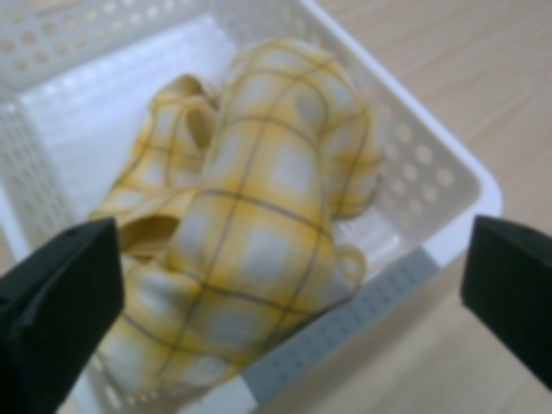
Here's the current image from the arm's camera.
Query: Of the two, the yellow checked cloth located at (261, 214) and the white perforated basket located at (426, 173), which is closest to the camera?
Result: the yellow checked cloth
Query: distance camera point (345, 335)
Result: 0.127 m
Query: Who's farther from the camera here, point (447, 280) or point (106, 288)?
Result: point (447, 280)
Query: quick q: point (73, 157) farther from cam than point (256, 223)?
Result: yes
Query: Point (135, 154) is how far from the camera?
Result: 0.223 m
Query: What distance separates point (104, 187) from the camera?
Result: 0.223 m
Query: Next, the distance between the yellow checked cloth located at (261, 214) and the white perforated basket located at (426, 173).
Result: 0.100 m
